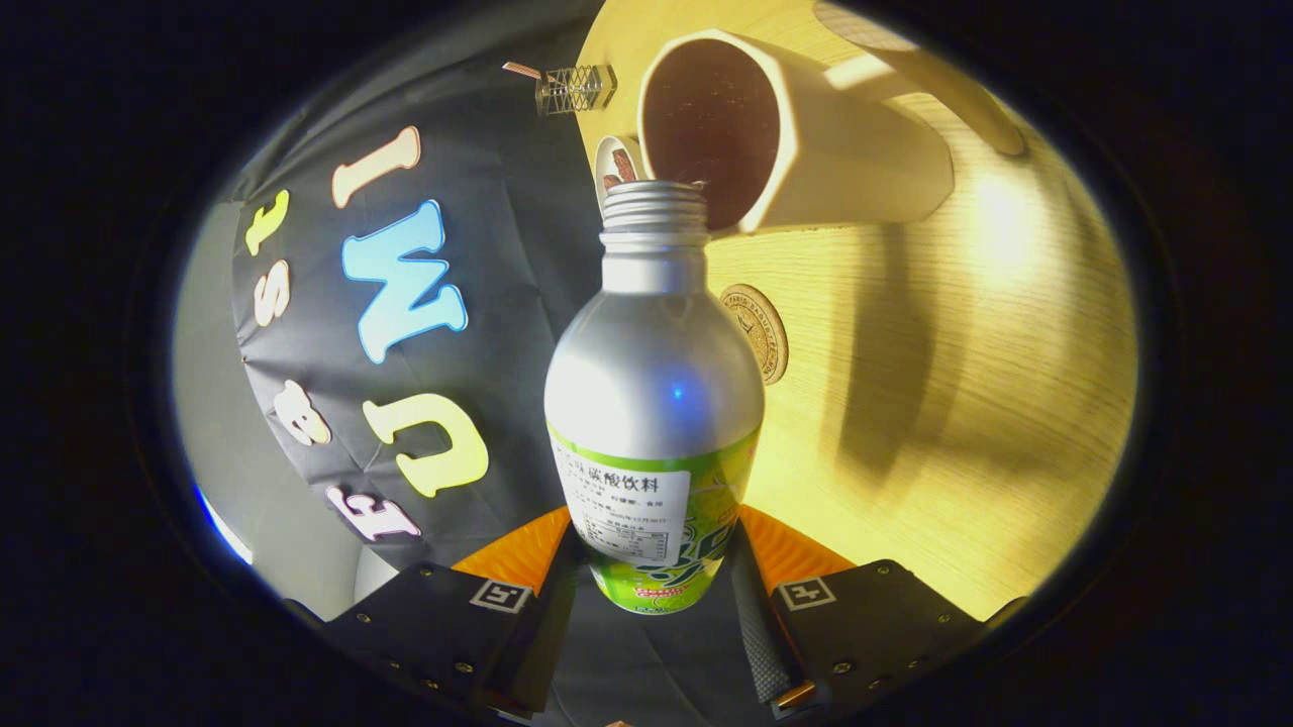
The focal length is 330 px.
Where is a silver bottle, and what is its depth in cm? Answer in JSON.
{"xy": [656, 384], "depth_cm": 7.3}
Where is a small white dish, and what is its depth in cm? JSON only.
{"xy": [615, 162], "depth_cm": 36.1}
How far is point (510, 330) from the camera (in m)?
0.645
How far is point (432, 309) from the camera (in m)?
0.582
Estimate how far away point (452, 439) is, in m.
0.671
